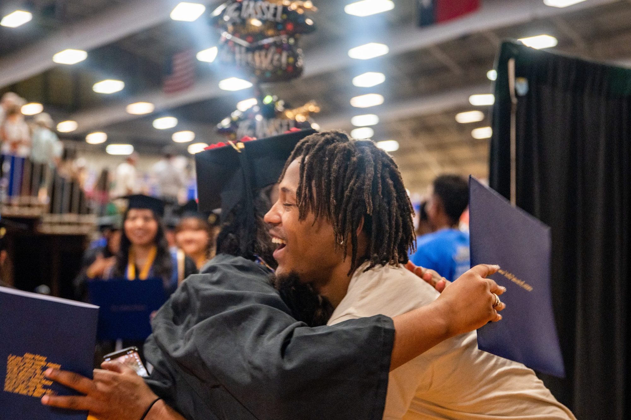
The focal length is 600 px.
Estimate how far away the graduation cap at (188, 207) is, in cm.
495.7
